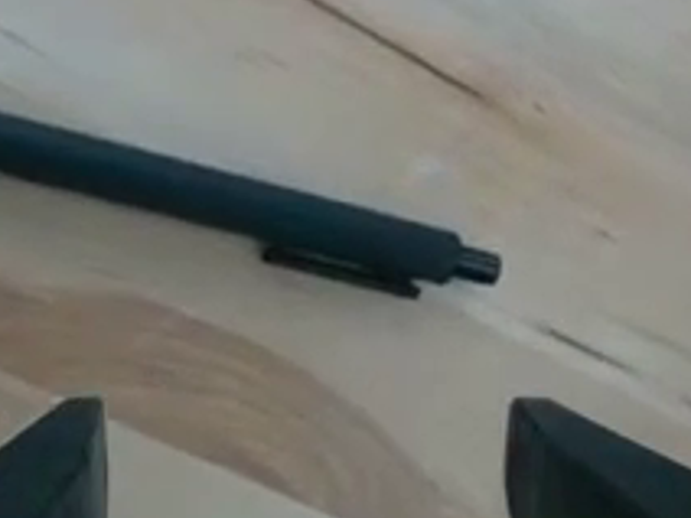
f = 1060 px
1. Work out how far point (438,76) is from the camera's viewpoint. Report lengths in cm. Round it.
20 centimetres
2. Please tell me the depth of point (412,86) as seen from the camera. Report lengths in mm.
199 millimetres
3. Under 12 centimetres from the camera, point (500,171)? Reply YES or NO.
NO
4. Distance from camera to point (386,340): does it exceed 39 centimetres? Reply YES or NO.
NO
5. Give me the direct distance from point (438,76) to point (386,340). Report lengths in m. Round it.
0.05 metres
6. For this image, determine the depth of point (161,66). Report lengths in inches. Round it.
7 inches
